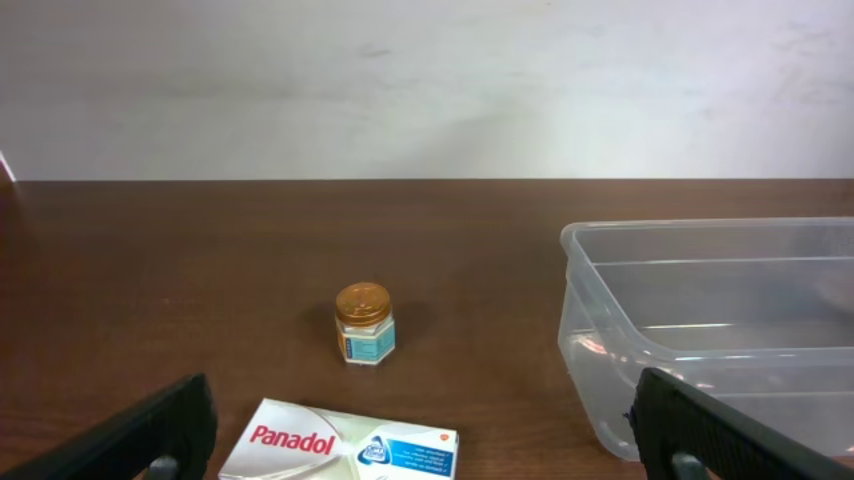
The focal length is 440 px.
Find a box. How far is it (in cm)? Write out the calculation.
Pixel: (303, 442)
Edges: (239, 439), (458, 439)
Size in pixels = 458 - 239 = 219 px
Real size ≈ 12.2 cm
Depth = focal length · real size / size in pixels = 440 · 12.2 / 219 = 24.5 cm
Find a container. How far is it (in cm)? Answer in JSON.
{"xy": [707, 299], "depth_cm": 35.1}
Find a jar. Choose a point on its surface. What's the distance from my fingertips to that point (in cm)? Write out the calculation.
Where the fingertips would meet: at (423, 394), depth ≈ 9.5 cm
Jar: at (363, 300), depth ≈ 30.9 cm
Ahead = object depth - fingertip depth = 30.9 - 9.5 = 21.4 cm
Right of the fingertips ≈ -4.5 cm
Down from the fingertips ≈ 0.9 cm
Total distance = √(ahead² + right² + down²) = √(21.4² + (-4.5)² + 0.9²) = 21.9 cm
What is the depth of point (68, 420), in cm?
27.9
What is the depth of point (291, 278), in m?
0.419
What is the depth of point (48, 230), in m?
0.494
